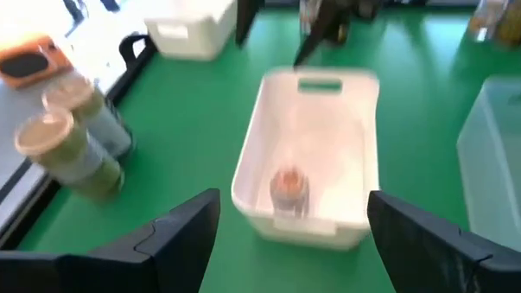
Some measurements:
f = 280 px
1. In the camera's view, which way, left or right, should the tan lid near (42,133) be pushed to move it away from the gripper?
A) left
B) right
A
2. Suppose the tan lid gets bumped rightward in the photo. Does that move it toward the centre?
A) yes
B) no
A
